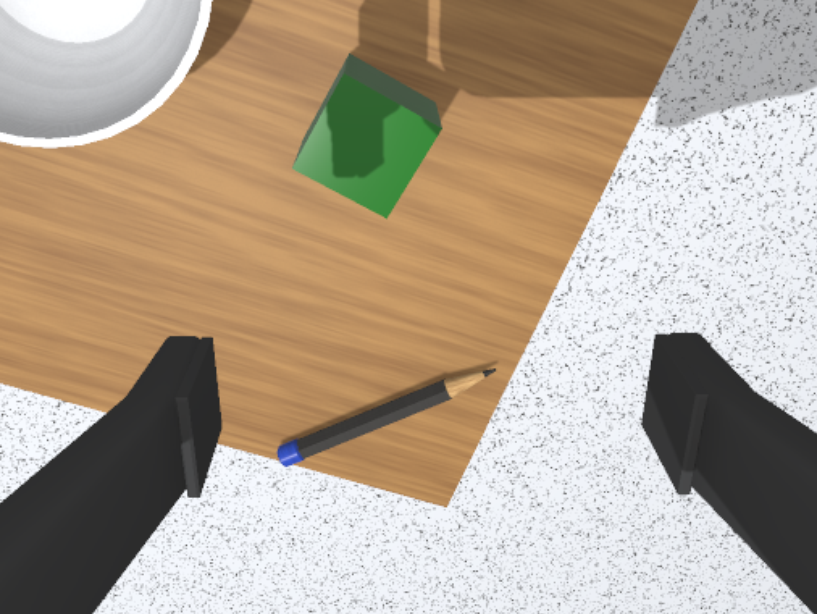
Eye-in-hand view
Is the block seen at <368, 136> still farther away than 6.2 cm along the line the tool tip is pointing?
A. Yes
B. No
A

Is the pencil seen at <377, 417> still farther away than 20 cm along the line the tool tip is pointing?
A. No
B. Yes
A

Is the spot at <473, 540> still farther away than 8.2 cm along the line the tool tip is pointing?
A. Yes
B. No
A

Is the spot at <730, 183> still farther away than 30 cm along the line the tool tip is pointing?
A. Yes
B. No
B

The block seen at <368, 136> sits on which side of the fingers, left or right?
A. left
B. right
A

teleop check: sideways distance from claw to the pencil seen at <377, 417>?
1.2 cm to the left

